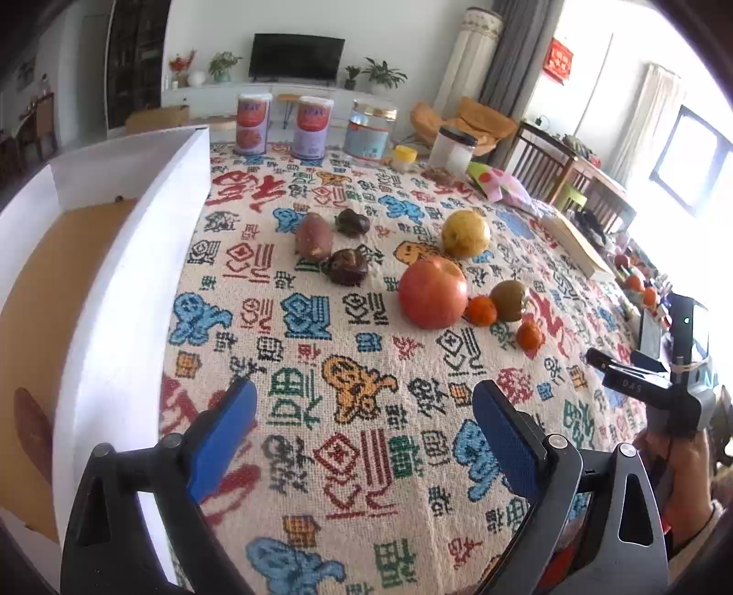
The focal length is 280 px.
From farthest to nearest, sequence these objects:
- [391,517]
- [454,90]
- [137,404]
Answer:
[454,90] → [391,517] → [137,404]

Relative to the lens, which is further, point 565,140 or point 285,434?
point 565,140

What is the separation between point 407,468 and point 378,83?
295.3cm

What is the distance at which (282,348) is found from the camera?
22.1cm

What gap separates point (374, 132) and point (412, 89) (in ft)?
8.56

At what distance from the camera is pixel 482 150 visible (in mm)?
1673

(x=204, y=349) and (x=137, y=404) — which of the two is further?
(x=204, y=349)

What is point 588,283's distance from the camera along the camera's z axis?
1.445 ft

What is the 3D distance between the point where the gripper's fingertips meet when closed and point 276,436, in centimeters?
9.3

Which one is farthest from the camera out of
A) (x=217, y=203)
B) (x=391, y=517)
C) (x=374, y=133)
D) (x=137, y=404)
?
(x=374, y=133)

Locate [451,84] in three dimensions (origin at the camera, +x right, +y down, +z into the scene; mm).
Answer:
(844, -2103, 2019)

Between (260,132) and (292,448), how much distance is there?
0.50m

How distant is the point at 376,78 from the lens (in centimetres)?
206.8

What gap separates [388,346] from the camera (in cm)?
24.3

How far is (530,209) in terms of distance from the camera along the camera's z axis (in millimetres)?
569

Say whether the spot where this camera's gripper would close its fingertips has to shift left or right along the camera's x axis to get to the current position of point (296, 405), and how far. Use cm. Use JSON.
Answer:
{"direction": "left", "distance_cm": 4.8}

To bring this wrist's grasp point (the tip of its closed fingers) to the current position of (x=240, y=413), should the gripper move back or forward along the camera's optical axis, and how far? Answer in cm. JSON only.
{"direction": "back", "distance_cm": 3.9}

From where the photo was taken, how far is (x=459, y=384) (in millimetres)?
233

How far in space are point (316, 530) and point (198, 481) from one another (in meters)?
0.13

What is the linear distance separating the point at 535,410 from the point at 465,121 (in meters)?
2.51

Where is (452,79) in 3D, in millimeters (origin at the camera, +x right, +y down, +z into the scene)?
(860, -2145, 1979)

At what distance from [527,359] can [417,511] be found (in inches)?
8.03

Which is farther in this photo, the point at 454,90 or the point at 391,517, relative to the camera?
the point at 454,90

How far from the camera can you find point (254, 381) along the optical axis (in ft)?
0.64

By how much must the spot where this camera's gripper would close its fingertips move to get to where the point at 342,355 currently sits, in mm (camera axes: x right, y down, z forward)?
(-17, 8, 98)

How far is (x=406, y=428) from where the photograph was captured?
197 millimetres

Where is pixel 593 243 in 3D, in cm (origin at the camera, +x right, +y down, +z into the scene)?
(78.3, -20.3, 71.3)
